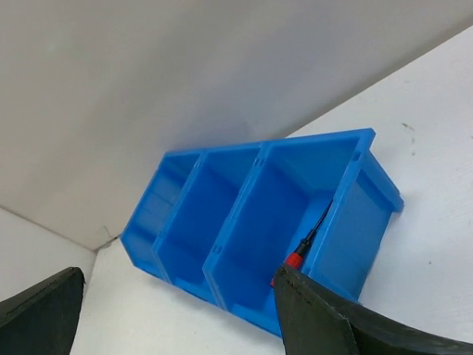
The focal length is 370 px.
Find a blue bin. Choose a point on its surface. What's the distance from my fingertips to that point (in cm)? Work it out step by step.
Where the fingertips would meet: at (177, 272), depth ≈ 14.9 cm
Blue bin: at (242, 203), depth ≈ 47.9 cm
Forward = object depth - fingertip depth = 47.9 - 14.9 = 33.0 cm
Right of the fingertips ≈ 7.4 cm
Down from the fingertips ≈ -4.8 cm
Straight-line distance = √(forward² + right² + down²) = √(33.0² + 7.4² + (-4.8)²) = 34.2 cm
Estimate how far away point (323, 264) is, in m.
0.363
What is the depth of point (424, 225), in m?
0.400
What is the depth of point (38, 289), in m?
0.114
